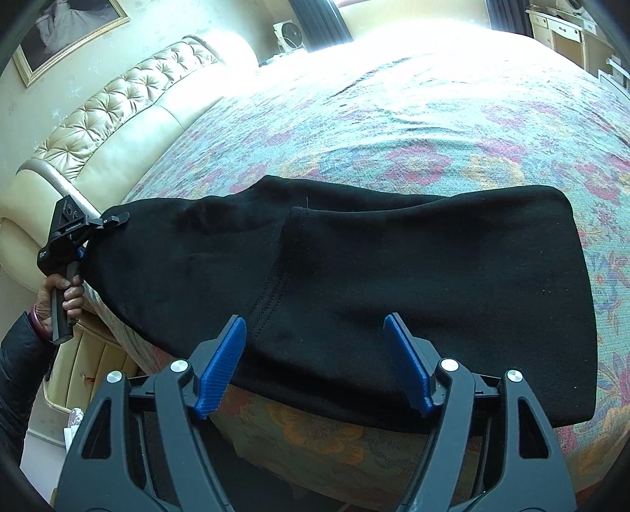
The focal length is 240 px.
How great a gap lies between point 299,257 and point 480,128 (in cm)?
29.0

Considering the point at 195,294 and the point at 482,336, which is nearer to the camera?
the point at 482,336

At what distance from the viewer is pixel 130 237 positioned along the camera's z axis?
0.866ft

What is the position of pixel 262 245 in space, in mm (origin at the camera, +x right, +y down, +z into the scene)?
(-50, -11, 224)

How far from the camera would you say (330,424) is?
0.438ft

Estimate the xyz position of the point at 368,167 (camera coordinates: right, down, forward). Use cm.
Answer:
(6.2, -10.3, 26.4)

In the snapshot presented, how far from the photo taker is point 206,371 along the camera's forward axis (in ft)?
0.24

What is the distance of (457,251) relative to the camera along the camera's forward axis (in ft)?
0.45

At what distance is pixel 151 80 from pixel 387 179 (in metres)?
1.44

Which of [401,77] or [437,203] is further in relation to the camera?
[401,77]

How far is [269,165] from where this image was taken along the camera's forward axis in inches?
14.34

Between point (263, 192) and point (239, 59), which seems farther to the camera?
point (239, 59)

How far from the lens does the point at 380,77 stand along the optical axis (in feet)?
1.49

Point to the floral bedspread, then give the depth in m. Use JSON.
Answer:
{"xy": [433, 117], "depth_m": 0.279}

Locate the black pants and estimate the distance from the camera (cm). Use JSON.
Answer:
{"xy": [354, 283], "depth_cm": 16.5}

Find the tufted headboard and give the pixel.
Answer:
(117,106)

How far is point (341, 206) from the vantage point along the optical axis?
0.720 ft

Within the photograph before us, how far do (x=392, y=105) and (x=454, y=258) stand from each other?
0.33m

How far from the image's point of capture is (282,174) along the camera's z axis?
1.068ft

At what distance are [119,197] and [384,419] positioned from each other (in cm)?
114.6
